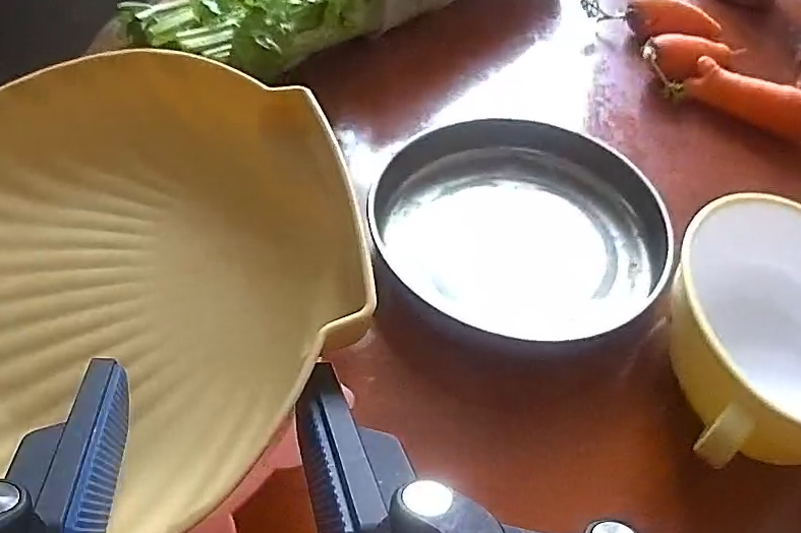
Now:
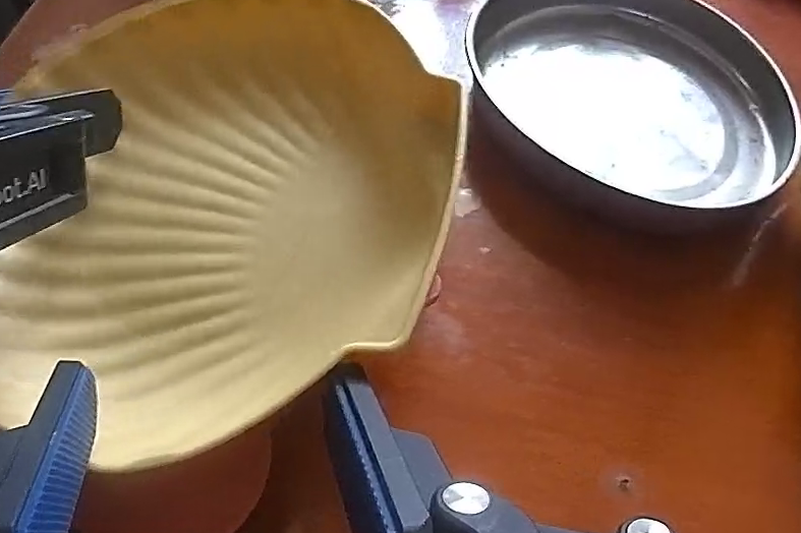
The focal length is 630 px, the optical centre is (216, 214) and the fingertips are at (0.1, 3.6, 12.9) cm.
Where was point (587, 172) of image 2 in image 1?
[462, 319]
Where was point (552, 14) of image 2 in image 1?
[455, 161]
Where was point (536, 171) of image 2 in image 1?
[422, 314]
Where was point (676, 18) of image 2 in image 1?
[572, 156]
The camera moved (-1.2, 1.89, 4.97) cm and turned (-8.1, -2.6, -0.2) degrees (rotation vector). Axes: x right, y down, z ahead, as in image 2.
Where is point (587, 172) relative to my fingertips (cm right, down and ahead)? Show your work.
In image 1: (462, 319)
Lens distortion: too large to triangulate
Depth ≈ 15.9 cm
Right of the camera ≈ 10.7 cm
Down from the camera ≈ -1.2 cm
From the fingertips = (right, down, depth) - fingertips = (10.7, -1.2, 15.9) - (0.1, 3.6, 12.9) = (10.6, -4.8, 3.0) cm
Would the fingertips close on that exact spot? no
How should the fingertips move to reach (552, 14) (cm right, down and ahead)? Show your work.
In image 1: (455, 161)
Lens distortion: too large to triangulate
Depth ≈ 23.4 cm
Right of the camera ≈ 14.5 cm
Down from the camera ≈ -8.6 cm
From the fingertips = (right, down, depth) - fingertips = (14.5, -8.6, 23.4) - (0.1, 3.6, 12.9) = (14.4, -12.2, 10.5) cm
Would the fingertips close on that exact spot? no
